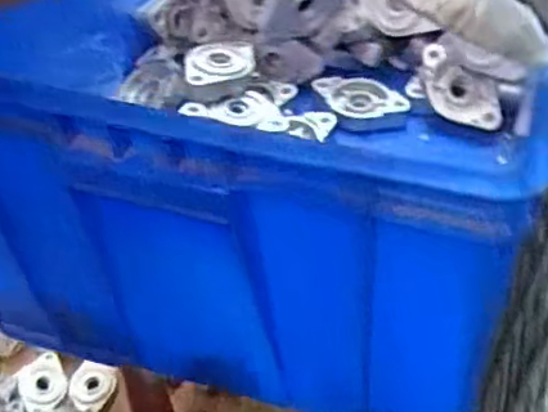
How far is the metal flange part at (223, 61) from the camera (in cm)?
75.9
